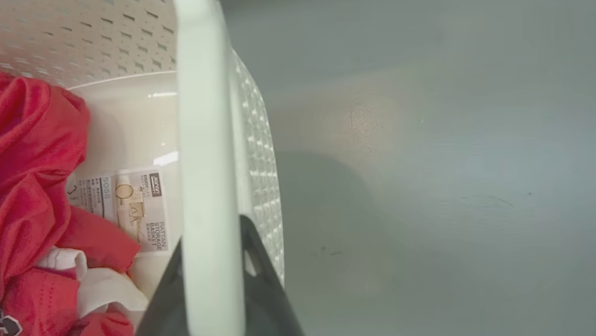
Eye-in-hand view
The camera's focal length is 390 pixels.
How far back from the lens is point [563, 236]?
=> approx. 24.2cm
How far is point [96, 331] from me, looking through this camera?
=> approx. 19.5cm
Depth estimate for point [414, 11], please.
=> approx. 27.6cm
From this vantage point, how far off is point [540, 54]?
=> approx. 25.7cm
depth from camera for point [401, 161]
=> approx. 27.2cm
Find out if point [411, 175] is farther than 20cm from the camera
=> yes
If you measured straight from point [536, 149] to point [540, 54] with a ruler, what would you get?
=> approx. 5.5cm
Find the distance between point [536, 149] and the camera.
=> approx. 25.4cm
